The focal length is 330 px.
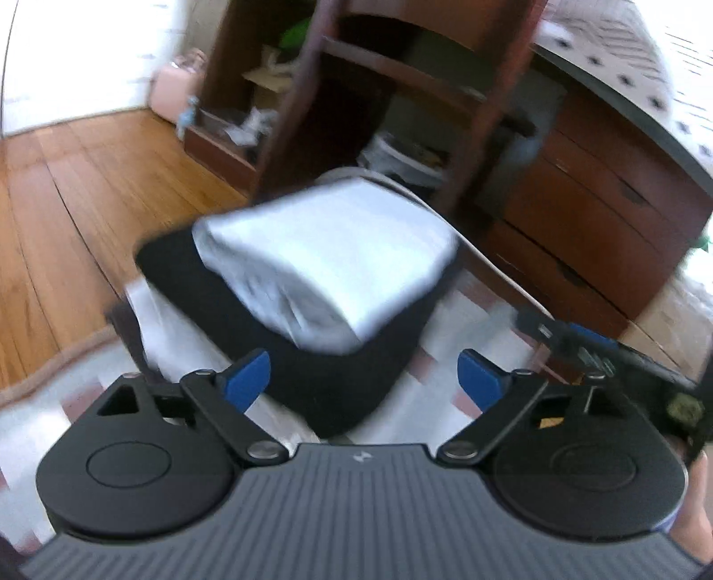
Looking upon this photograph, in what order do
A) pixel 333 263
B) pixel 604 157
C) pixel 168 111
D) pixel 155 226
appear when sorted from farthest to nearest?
pixel 168 111 > pixel 155 226 > pixel 604 157 > pixel 333 263

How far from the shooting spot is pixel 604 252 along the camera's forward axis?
17.78 inches

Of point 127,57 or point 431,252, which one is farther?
point 127,57

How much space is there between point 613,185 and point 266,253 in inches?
20.63

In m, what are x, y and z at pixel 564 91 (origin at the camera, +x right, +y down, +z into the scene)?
(0.326, -0.298, 0.391)

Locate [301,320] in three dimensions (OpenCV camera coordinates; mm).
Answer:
(-40, 28, 223)

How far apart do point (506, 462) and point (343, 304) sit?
6.54 inches

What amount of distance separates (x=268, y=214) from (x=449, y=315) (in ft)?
1.245

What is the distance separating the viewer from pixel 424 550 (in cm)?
3.6

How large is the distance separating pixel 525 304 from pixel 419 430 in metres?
0.269

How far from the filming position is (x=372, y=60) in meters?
0.449

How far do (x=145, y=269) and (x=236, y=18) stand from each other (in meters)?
0.849

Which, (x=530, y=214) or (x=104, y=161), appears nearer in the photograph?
(x=530, y=214)

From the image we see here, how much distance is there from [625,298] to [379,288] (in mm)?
507

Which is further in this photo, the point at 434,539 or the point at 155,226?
the point at 155,226

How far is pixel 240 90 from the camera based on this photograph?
0.855 metres

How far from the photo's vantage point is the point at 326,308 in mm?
211

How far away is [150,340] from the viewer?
0.871 ft

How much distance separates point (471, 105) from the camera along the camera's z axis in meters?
0.406

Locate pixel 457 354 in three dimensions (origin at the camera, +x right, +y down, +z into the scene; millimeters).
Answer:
(178, 137, 577)

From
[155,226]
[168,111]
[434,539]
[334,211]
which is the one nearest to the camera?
[434,539]

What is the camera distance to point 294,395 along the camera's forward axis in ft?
0.710

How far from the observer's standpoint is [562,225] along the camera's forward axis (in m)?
0.475
